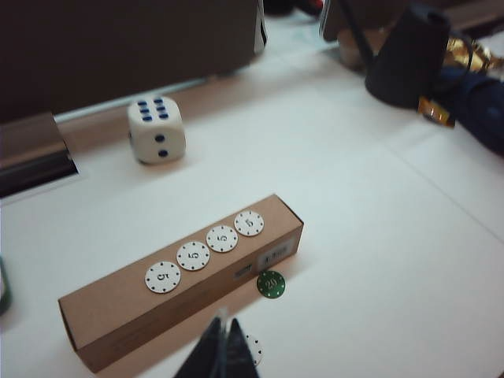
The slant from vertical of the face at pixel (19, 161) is 88 deg.
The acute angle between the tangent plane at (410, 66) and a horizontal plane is 82 deg.
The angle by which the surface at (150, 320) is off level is 87 deg.
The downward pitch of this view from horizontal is 49 deg.
